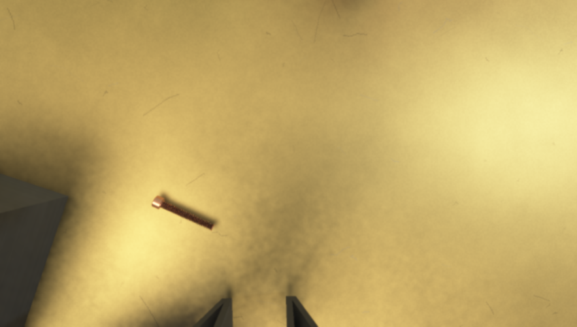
Query: How much distance separates the camera from pixel (524, 245), in inches?
Result: 5.5 inches
Query: From the camera, how far is the bolt at pixel (180, 212), in inches?
Result: 5.0 inches
Query: the depth at pixel (536, 187), in inches?
Result: 5.4 inches
Query: Distance of pixel (264, 140) from camera < 9 inches? (yes/no)
Result: yes
